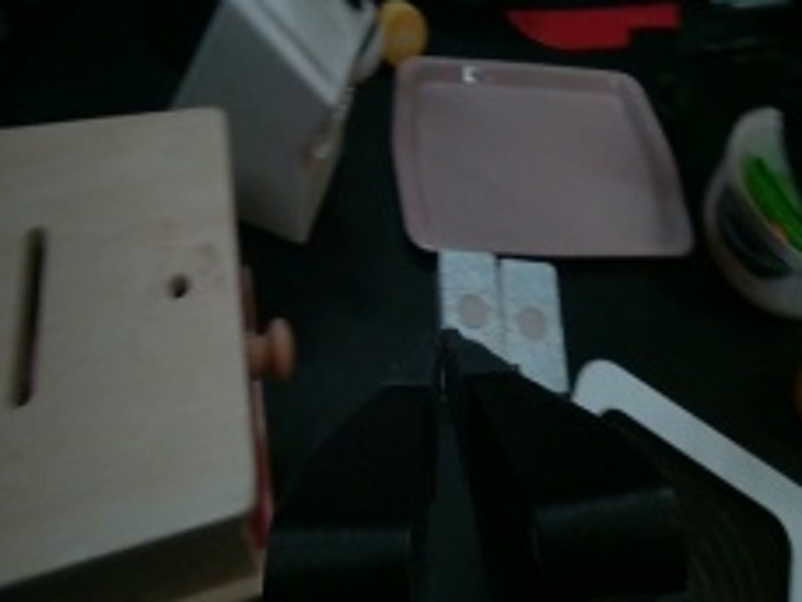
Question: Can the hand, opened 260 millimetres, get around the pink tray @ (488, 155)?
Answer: Yep

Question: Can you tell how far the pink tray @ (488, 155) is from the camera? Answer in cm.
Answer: Depth: 47.4 centimetres.

